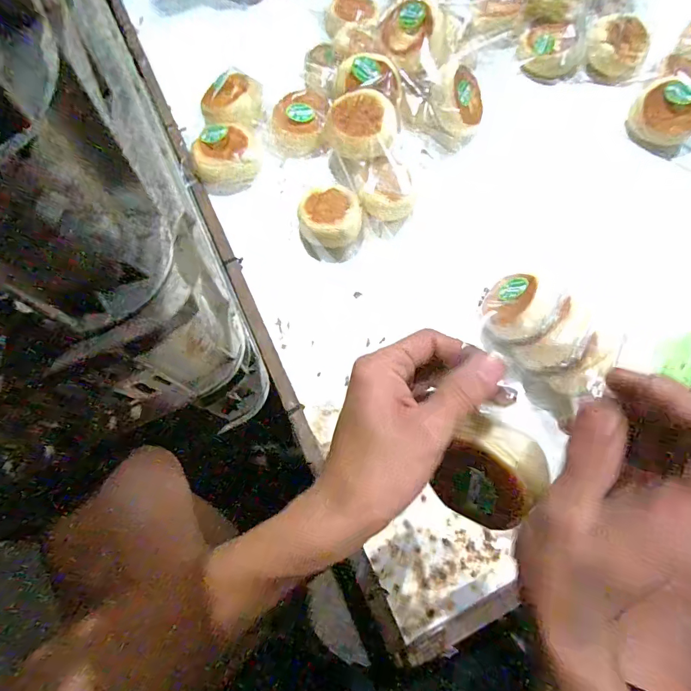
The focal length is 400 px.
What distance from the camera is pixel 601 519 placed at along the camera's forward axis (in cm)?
18.1

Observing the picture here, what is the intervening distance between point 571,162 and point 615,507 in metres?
0.60

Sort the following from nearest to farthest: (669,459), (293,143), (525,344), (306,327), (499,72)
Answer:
1. (669,459)
2. (525,344)
3. (306,327)
4. (293,143)
5. (499,72)

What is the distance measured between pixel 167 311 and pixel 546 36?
748mm

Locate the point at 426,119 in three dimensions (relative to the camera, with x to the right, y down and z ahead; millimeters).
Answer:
(115, -322, 565)

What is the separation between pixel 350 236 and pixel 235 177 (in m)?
0.18

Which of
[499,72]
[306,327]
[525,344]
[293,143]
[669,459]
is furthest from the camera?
[499,72]

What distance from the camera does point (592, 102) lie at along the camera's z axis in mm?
643

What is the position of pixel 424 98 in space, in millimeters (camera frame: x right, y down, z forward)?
(110, -344, 556)

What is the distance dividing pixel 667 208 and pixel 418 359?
59.4 cm

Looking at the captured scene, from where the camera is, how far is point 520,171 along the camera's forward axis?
1.957ft

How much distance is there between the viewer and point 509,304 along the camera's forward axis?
1.485 ft

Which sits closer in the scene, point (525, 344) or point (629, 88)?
point (525, 344)

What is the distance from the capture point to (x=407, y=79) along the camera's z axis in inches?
21.63

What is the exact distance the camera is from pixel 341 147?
527 millimetres

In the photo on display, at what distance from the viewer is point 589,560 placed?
0.595 feet

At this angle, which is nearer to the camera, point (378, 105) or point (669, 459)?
point (669, 459)

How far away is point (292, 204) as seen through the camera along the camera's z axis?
1.813 feet

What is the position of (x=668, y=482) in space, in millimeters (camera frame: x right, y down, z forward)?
(137, 58, 168)

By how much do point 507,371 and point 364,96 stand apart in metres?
0.39

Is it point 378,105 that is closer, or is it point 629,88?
point 378,105

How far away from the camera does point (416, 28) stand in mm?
533

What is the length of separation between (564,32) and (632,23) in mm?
111
